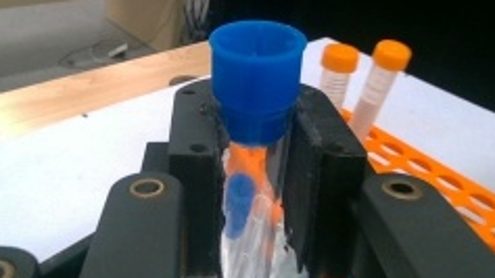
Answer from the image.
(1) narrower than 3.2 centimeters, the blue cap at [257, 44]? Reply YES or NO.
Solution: YES
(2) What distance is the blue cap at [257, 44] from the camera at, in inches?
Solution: 3.8 inches
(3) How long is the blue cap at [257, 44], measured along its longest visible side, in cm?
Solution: 2.6 centimeters
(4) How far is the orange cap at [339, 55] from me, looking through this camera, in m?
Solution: 0.268 meters
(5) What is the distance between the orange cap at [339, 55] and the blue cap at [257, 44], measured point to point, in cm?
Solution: 18.5 centimeters
